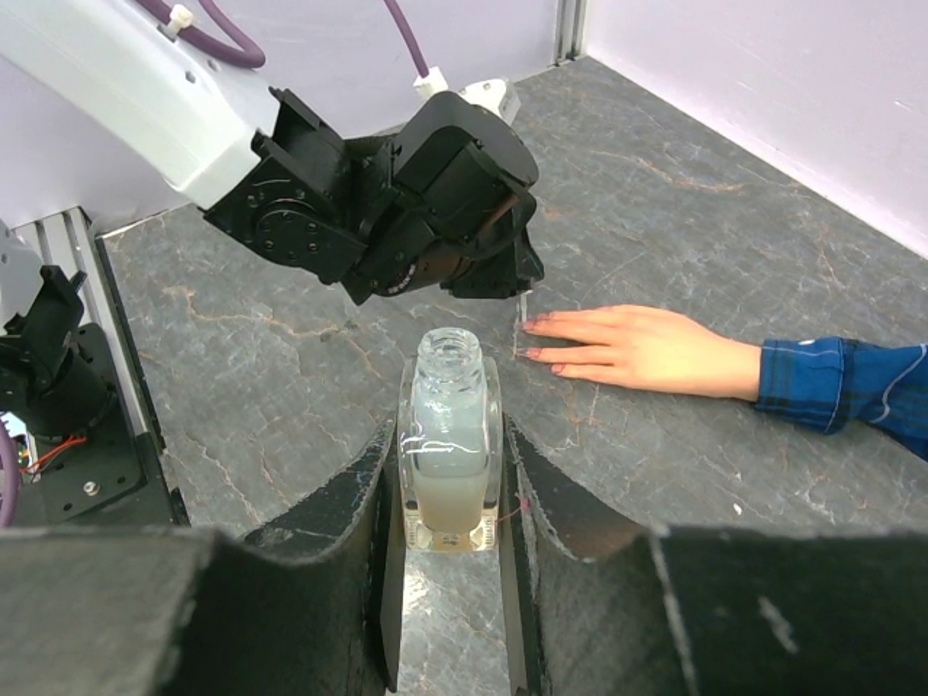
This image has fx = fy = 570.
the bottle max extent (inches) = 2.0
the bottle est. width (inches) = 0.8
